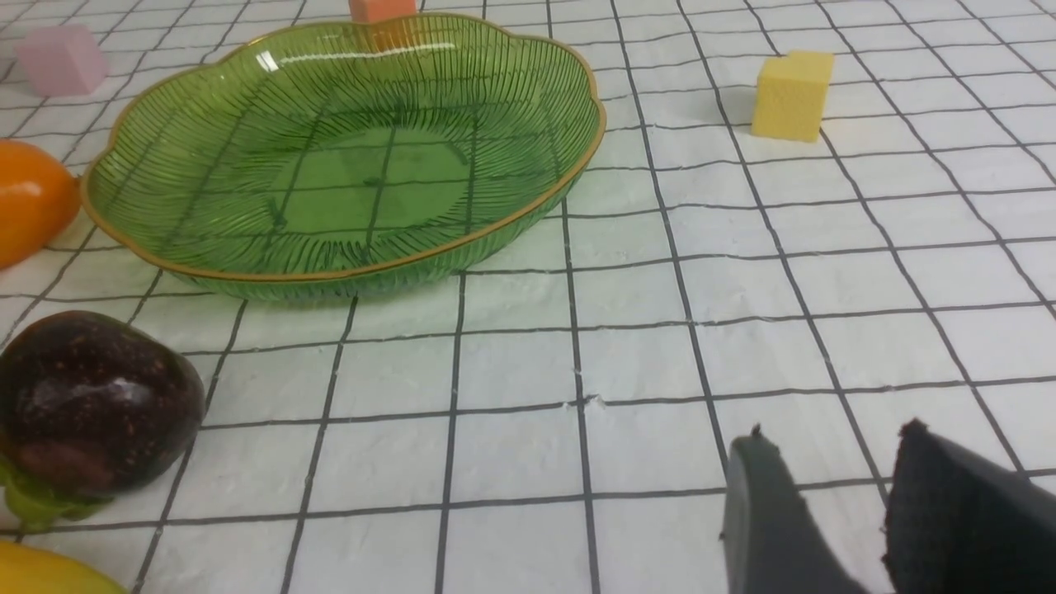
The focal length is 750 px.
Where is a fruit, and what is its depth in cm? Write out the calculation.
Position in the image: (101, 390)
Opposite edges: (50, 486), (131, 328)
Apparent size = √((131 − 50)² + (486 − 328)²) = 178 px
True size ≈ 5.4 cm
Depth = focal length × true size ÷ apparent size = 750 × 5.4 ÷ 178 = 22.8 cm
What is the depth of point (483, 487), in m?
0.252
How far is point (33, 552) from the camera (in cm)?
20.6
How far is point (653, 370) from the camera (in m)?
0.287
